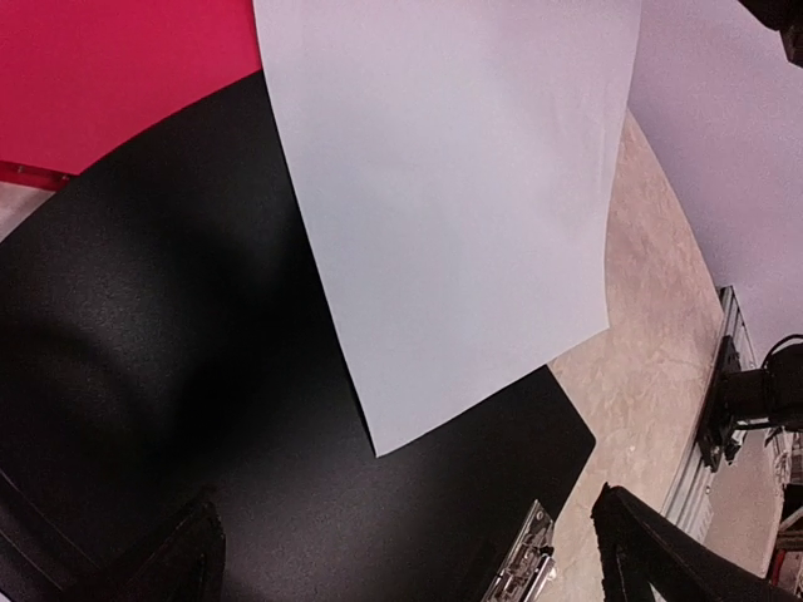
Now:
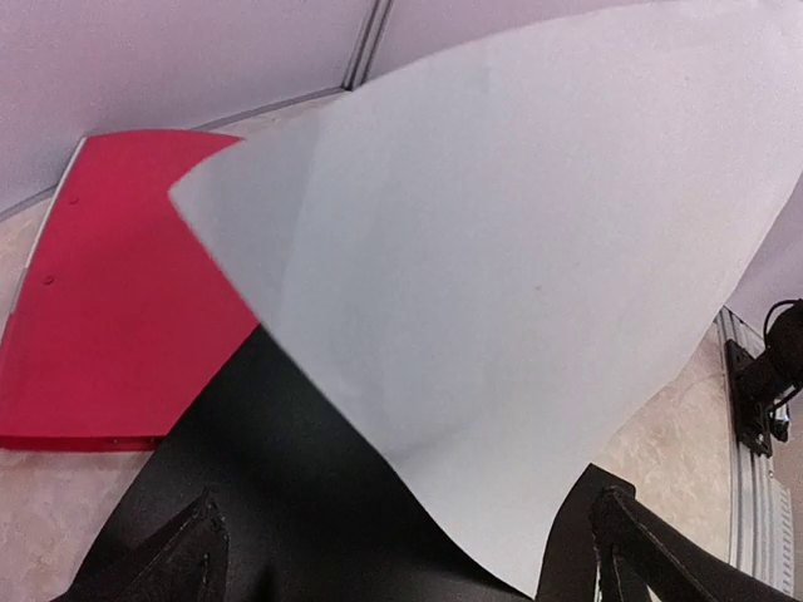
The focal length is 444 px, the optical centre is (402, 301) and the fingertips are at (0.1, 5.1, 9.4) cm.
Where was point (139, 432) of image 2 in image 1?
[52, 165]
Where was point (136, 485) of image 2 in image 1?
[13, 237]
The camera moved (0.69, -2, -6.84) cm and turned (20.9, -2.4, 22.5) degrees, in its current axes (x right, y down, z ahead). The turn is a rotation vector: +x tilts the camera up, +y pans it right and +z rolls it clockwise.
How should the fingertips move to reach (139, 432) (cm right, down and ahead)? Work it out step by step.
Same point in image 1: (52, 165)
Lens distortion: too large to triangulate
Depth ≈ 20.5 cm
Right of the camera ≈ -14.3 cm
Down from the camera ≈ 7.1 cm
From the fingertips = (right, down, depth) − fingertips = (-14.3, 7.1, 20.5) − (0.1, 5.1, 9.4) = (-14.4, 2.0, 11.1) cm
Would closing now pinch that exact spot? no
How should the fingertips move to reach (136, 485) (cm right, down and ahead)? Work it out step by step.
Same point in image 1: (13, 237)
Lens distortion: too large to triangulate
Depth ≈ 18.6 cm
Right of the camera ≈ -13.7 cm
Down from the camera ≈ 9.5 cm
From the fingertips = (right, down, depth) − fingertips = (-13.7, 9.5, 18.6) − (0.1, 5.1, 9.4) = (-13.8, 4.4, 9.2) cm
Would closing now pinch that exact spot? no
